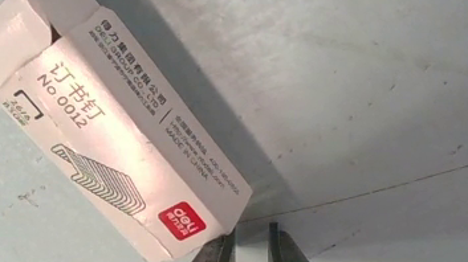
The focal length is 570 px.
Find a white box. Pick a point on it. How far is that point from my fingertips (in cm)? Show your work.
Where the fingertips would meet: at (250, 238), depth ~ 14.9 cm
White box: at (85, 93), depth ~ 11.3 cm
Forward = object depth - fingertip depth = 11.3 - 14.9 = -3.6 cm
Right of the fingertips ~ -3.2 cm
Down from the fingertips ~ -3.3 cm
Total distance = sqrt(forward**2 + right**2 + down**2) = sqrt((-3.6)**2 + (-3.2)**2 + (-3.3)**2) = 5.8 cm
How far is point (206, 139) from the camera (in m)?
0.13
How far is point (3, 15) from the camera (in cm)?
10.9
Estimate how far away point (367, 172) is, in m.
0.13
